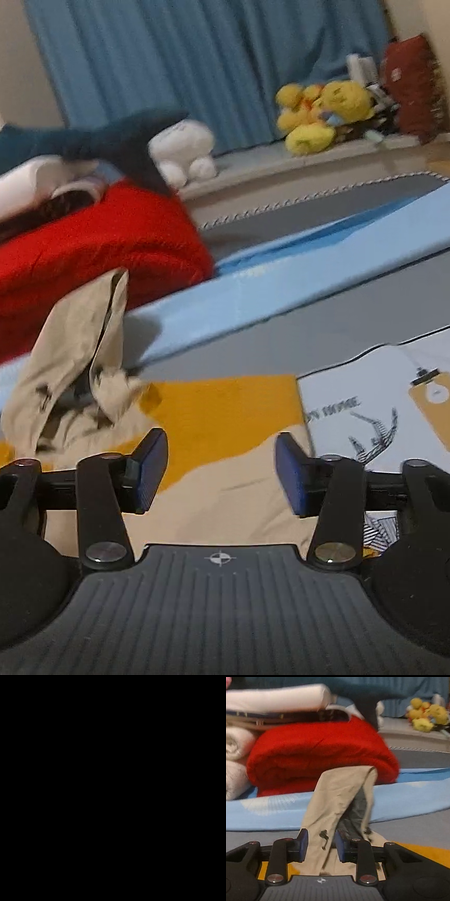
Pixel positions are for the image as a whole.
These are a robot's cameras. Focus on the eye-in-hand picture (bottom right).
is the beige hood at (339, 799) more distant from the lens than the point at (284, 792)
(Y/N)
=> N
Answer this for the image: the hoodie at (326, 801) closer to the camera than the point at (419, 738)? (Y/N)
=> Y
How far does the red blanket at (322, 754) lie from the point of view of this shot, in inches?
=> 18.7 in
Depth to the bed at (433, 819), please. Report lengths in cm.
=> 45.8 cm
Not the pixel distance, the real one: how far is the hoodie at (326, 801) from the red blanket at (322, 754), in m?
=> 0.146 m
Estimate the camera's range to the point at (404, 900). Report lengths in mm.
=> 44 mm
